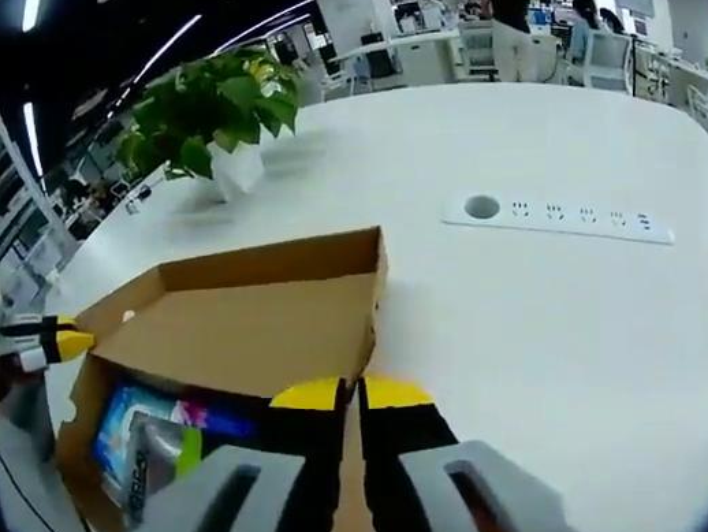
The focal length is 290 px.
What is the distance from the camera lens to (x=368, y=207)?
0.359 meters

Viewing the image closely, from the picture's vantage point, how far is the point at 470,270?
0.246m

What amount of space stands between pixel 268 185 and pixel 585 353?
1.742ft

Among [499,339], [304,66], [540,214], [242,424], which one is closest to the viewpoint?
[242,424]

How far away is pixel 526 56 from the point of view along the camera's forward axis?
5.248 ft

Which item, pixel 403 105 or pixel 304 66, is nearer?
pixel 403 105

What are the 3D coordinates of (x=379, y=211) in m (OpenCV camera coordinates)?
(0.031, -0.067, 0.347)

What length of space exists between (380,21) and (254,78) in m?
4.915

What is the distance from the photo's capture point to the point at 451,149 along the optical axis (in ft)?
1.314

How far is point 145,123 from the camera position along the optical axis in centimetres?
32.5

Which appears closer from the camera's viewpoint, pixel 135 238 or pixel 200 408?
pixel 200 408

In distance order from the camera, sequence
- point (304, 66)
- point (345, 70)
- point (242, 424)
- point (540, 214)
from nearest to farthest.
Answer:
1. point (242, 424)
2. point (540, 214)
3. point (345, 70)
4. point (304, 66)

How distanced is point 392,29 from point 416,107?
4910 millimetres

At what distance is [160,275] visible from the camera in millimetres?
315

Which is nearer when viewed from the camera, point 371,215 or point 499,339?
point 499,339

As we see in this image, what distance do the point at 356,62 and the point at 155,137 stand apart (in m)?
4.043

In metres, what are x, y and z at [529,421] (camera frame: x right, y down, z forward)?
(0.117, 0.106, 0.146)

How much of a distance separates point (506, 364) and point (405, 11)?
577.7cm

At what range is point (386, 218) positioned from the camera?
33.4cm

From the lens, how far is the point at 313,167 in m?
0.499

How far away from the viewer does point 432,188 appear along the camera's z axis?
1.139 ft

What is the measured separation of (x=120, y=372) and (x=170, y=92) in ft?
1.255

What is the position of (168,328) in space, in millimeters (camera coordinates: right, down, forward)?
(-181, 64, 236)
